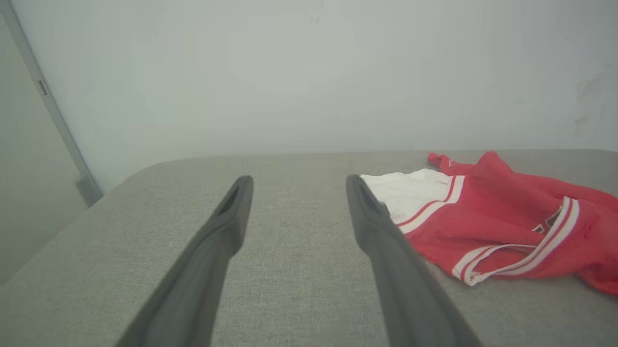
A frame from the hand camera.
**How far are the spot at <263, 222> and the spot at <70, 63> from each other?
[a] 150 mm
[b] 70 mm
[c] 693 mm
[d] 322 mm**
[c]

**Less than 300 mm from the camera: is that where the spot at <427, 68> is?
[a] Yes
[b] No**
[b]

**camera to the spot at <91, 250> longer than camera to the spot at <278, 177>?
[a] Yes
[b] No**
[b]

